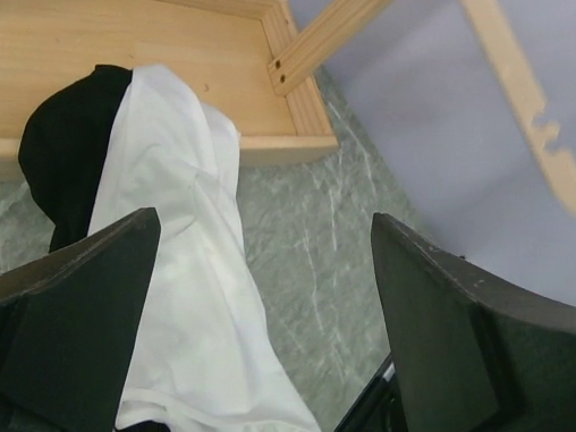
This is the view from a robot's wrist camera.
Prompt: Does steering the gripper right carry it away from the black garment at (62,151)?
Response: yes

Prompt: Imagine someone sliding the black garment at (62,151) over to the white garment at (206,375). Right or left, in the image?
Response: right

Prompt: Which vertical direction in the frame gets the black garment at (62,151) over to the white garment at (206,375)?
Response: down

